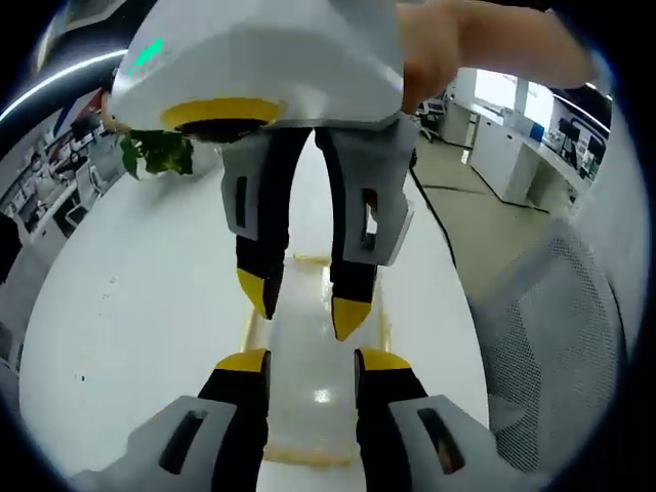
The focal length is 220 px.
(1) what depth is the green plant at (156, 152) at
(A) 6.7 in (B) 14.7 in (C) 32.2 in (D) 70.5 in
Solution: B
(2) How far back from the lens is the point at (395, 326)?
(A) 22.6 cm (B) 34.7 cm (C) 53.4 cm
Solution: A
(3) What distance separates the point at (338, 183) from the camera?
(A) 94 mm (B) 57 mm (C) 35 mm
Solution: A
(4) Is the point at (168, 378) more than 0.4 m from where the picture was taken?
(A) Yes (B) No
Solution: B
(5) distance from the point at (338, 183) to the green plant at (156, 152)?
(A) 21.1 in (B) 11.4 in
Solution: A
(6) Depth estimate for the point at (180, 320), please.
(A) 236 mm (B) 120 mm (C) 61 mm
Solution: A
